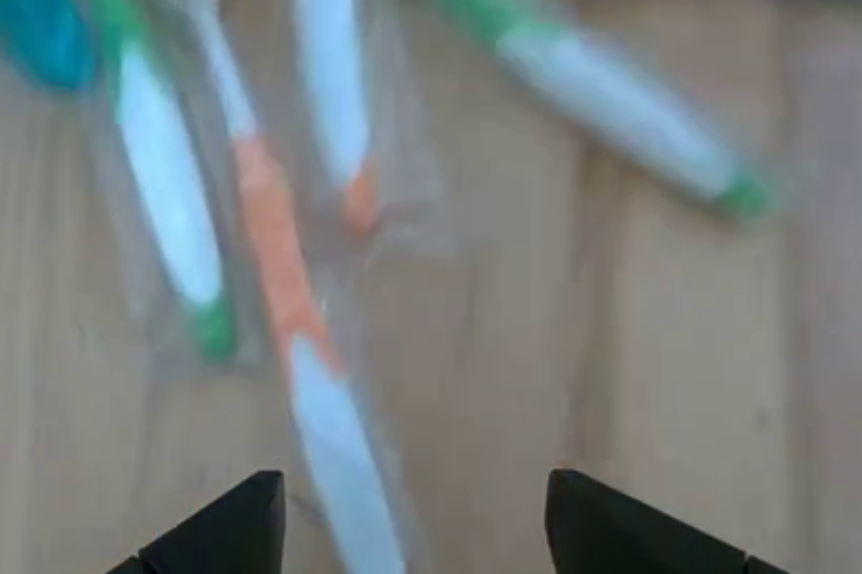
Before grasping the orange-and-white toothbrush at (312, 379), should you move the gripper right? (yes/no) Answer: no
